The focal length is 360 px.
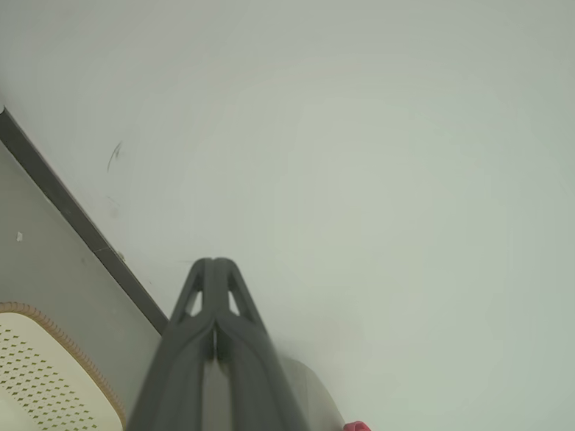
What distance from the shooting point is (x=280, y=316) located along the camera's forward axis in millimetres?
788

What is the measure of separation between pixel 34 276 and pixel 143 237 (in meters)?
0.201

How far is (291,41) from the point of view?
0.493m

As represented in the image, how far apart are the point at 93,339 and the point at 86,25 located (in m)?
0.523

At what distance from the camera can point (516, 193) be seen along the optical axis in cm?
63.1

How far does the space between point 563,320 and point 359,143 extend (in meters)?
0.572

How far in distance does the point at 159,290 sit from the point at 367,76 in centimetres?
56.4

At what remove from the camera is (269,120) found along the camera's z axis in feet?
1.808

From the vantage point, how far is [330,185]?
615 mm

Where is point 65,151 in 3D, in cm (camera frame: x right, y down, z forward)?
(-37.4, -11.1, 56.2)

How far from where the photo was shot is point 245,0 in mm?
461

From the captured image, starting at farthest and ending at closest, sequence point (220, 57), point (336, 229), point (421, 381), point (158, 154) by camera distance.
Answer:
1. point (421, 381)
2. point (336, 229)
3. point (158, 154)
4. point (220, 57)

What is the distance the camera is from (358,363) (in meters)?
0.872

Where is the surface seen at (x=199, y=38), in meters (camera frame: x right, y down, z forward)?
(-0.118, -0.243, 0.482)

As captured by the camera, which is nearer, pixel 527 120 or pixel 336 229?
pixel 527 120

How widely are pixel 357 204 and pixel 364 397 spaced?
573mm

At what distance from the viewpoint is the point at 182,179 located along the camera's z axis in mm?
600

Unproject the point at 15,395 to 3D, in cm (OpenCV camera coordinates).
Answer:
(-34.8, 23.6, 40.5)

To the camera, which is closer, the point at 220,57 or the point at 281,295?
the point at 220,57

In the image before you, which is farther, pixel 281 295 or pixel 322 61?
pixel 281 295

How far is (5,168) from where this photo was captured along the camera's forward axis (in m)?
0.523

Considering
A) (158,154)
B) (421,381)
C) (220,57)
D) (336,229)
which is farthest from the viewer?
(421,381)

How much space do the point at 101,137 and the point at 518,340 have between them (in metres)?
0.913
